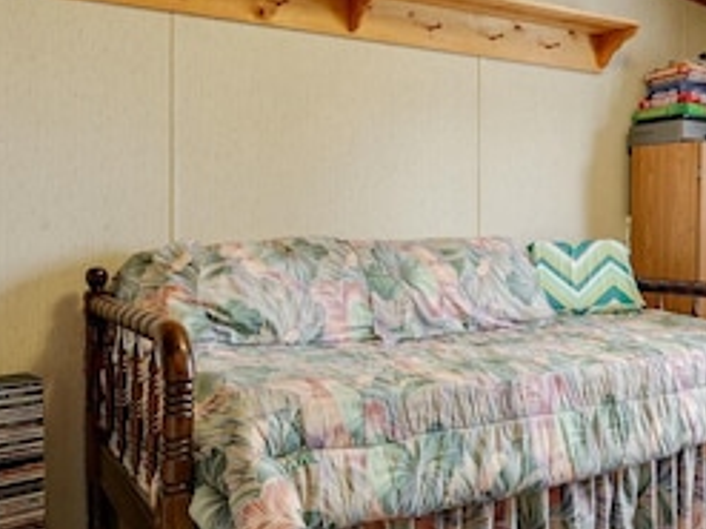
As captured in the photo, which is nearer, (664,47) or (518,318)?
(518,318)

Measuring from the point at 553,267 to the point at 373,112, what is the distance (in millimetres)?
911

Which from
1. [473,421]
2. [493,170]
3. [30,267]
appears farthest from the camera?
[493,170]

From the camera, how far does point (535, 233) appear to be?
337cm

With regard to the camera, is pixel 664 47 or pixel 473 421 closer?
pixel 473 421

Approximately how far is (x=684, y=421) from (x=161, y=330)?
56.6 inches

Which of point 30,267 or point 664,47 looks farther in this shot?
point 664,47

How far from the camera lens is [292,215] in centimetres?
279

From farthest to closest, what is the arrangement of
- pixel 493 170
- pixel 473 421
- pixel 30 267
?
pixel 493 170 → pixel 30 267 → pixel 473 421

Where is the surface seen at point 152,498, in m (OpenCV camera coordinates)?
(-0.40, 0.48, 1.73)

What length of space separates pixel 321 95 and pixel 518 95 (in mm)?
936

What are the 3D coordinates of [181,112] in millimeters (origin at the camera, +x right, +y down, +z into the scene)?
(-524, -483, 2603)

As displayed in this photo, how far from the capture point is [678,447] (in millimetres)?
2124

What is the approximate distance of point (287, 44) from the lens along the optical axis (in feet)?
9.09

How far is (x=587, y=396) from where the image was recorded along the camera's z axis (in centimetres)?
200

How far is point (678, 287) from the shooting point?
3.00 metres

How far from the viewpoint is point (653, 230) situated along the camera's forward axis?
3.50m

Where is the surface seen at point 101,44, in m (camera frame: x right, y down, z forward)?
(-0.73, -0.66, 2.48)

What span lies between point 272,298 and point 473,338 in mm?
637

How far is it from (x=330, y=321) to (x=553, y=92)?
162 cm

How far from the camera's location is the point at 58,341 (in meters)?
2.47

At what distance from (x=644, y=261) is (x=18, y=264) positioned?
2577mm

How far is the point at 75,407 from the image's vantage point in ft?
8.19
